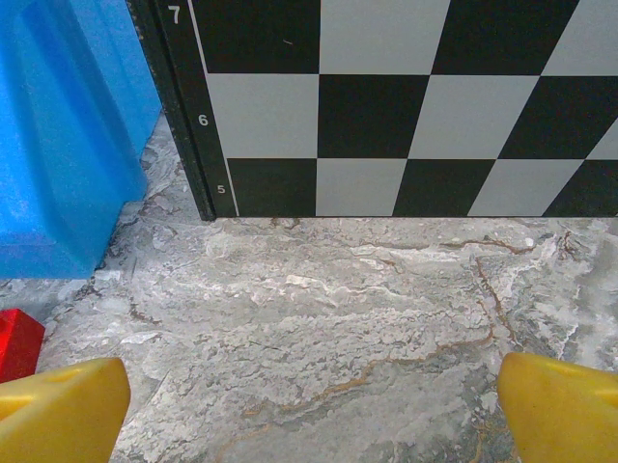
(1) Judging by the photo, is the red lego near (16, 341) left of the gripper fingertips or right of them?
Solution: left
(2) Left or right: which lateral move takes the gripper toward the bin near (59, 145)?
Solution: left
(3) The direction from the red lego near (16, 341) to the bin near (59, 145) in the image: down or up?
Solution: up
